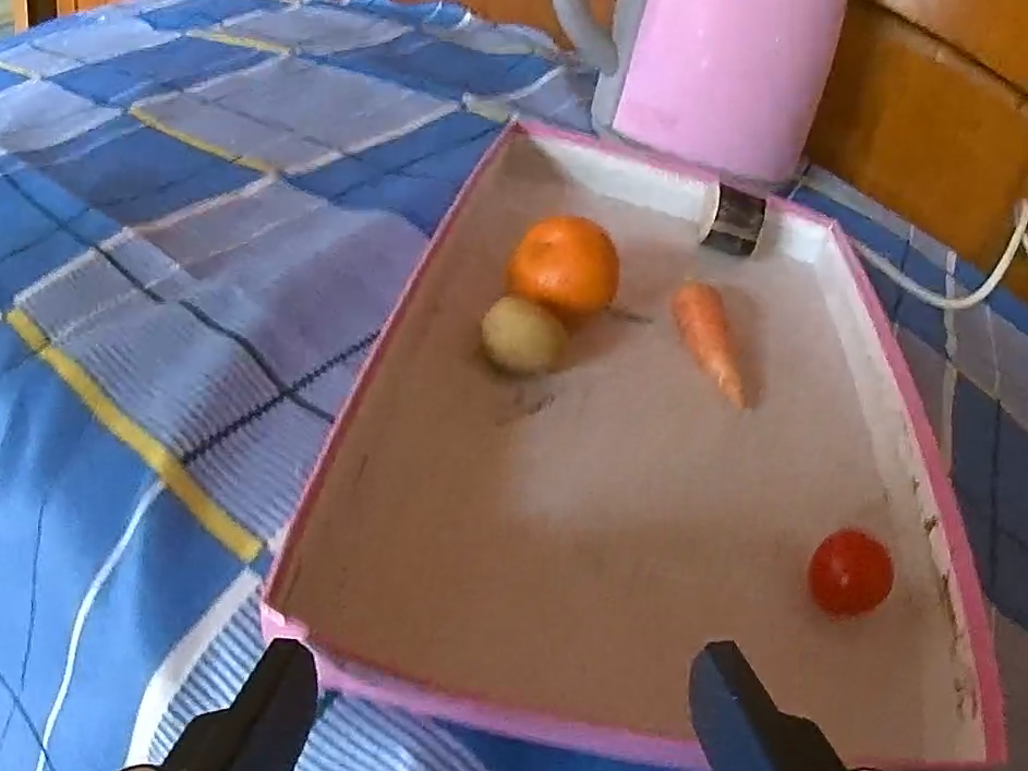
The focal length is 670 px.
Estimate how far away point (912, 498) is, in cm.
20.6
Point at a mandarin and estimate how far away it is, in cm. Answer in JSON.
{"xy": [564, 264], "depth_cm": 22.7}
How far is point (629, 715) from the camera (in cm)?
15.4
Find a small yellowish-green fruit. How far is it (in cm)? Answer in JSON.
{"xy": [525, 335], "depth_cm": 21.2}
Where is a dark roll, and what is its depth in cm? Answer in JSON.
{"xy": [736, 224], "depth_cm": 29.7}
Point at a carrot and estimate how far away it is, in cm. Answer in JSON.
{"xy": [709, 344], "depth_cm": 24.1}
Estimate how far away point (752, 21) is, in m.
0.30
